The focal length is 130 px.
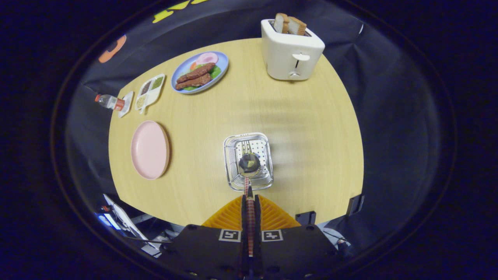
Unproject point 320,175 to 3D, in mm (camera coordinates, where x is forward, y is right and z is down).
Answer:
(279, 174, 95)

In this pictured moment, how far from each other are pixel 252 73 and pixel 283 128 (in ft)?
0.711

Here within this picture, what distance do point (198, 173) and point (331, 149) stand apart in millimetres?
368

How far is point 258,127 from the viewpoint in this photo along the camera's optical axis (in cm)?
30.6

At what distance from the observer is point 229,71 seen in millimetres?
332

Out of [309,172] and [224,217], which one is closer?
[224,217]

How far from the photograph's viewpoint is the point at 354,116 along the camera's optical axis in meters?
0.293

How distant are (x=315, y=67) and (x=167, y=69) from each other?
2.001 ft

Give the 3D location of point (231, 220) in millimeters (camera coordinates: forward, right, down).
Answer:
(86, -18, 75)

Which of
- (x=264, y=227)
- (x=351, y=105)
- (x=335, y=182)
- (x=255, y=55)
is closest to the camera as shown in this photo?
(x=264, y=227)

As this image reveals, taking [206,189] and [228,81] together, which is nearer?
[206,189]

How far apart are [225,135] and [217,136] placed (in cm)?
2.3

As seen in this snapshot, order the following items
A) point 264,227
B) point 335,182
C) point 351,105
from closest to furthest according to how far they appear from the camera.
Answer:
1. point 264,227
2. point 335,182
3. point 351,105

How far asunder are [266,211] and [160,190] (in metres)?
0.403

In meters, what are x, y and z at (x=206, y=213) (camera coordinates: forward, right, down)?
(0.294, -0.133, 0.236)

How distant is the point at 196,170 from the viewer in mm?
308

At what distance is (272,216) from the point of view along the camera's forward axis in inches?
3.58

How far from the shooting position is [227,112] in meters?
0.317

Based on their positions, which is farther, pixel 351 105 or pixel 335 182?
pixel 351 105

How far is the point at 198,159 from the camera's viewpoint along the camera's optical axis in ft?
1.019

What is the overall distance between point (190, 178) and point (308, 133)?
0.349 m

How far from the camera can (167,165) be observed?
305 mm

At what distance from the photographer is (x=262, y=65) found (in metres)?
0.329
